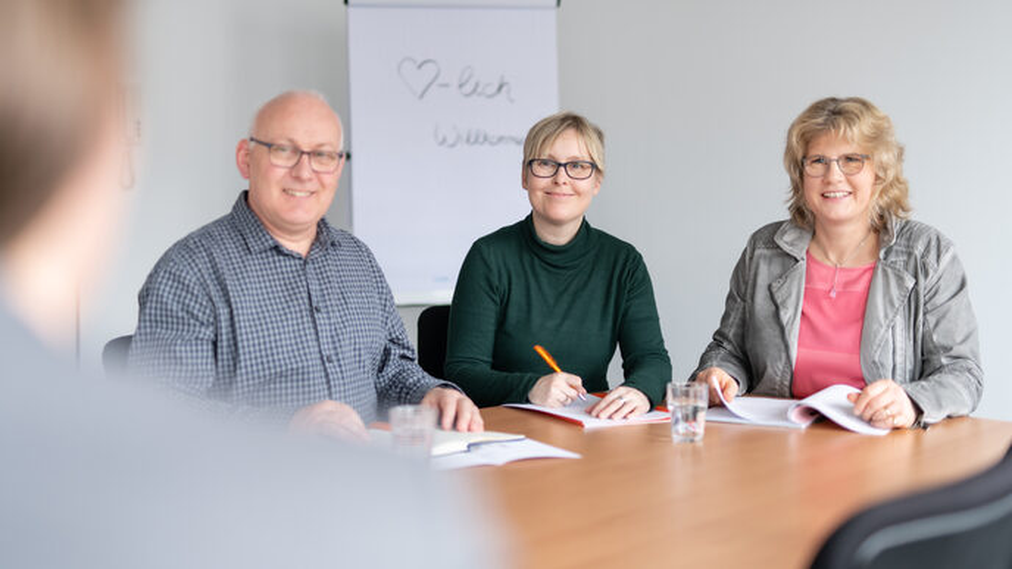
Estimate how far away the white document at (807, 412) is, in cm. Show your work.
Endpoints: (709, 417), (888, 433)
Physical size ≈ 36.0 cm
Size in the image = √((888 - 709)² + (433 - 417)²) = 180 px
Focal length ≈ 930 px
Depth = focal length × physical size / size in the image = 930 × 36.0 / 180 = 186.0 cm
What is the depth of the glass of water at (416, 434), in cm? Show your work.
Endpoints: (415, 404), (415, 457)
Physical size ≈ 6.6 cm
Size in the image = 457 - 404 = 53 px
Depth = focal length × physical size / size in the image = 930 × 6.6 / 53 = 115.8 cm
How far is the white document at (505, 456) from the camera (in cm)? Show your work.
Endpoints: (433, 465), (576, 453)
Physical size ≈ 23.1 cm
Size in the image = √((576 - 433)² + (465 - 453)²) = 144 px
Depth = focal length × physical size / size in the image = 930 × 23.1 / 144 = 149.2 cm
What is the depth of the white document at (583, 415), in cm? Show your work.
Endpoints: (518, 409), (665, 410)
Physical size ≈ 29.8 cm
Size in the image = √((665 - 518)² + (410 - 409)²) = 147 px
Depth = focal length × physical size / size in the image = 930 × 29.8 / 147 = 188.5 cm
